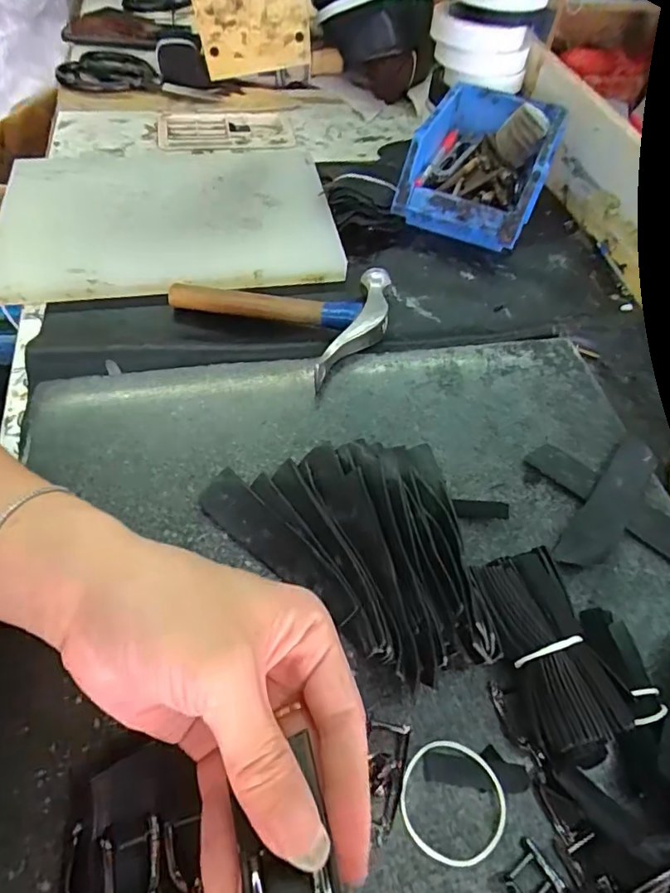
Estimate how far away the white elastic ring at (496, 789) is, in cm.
23.4
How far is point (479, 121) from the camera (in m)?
0.474
